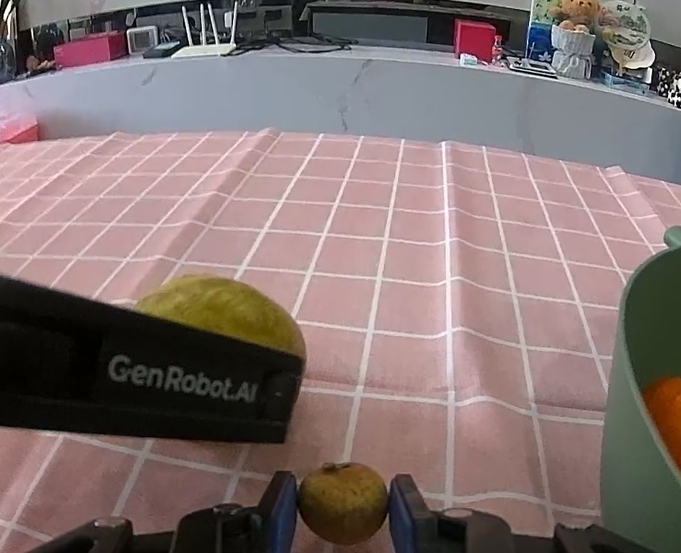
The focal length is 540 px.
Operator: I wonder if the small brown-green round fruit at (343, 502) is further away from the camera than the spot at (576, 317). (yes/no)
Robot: No.
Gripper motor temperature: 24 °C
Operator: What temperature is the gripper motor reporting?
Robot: 24 °C
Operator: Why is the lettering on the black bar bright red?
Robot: The lettering on the black bar is actually white or light grey, not red.
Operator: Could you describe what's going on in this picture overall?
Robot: A gripper is holding a small round brownish fruit above a table covered with a pink and white cloth. A larger yellow-green object sits partly hidden behind a black bar, and a green container with something orange inside is at the right. Behind the table is a pale counter with assorted items on it.
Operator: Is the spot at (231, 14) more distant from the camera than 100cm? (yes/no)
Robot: Yes.
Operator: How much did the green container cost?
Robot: Can't tell from the photo.
